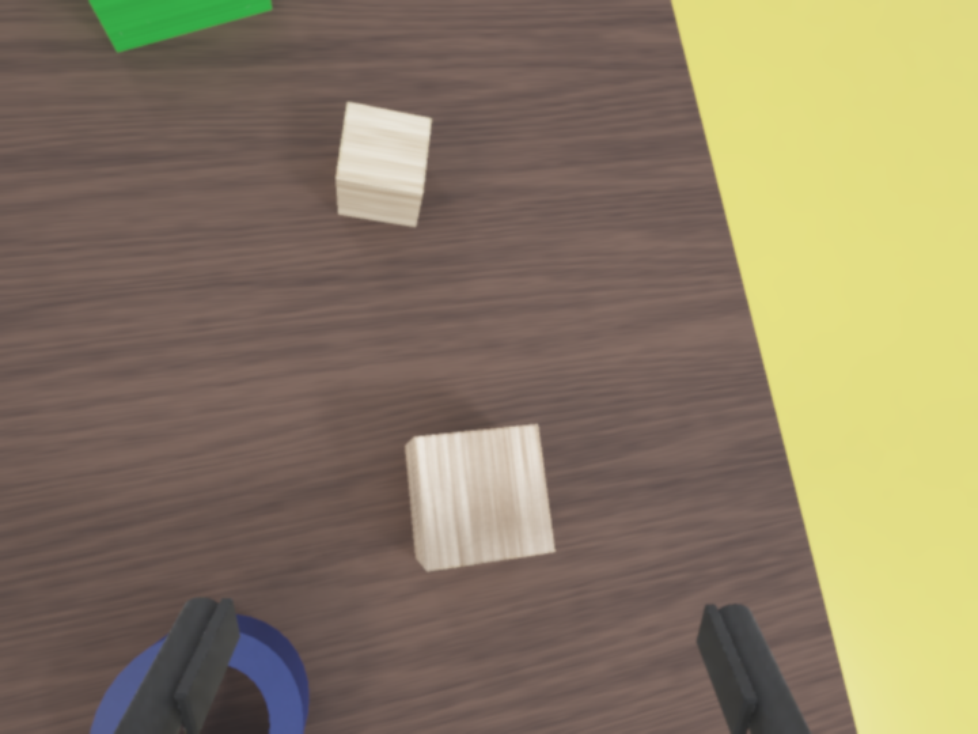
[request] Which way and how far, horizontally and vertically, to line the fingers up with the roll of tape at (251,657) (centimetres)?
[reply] left by 5 cm, down by 3 cm
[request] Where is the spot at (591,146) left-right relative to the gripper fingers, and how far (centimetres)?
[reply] right by 4 cm
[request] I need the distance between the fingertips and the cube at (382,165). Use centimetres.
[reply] 12 cm
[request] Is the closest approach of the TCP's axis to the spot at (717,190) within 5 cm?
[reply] no
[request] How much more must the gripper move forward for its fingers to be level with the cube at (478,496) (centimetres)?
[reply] 4 cm
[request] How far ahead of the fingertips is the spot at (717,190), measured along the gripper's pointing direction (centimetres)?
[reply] 15 cm
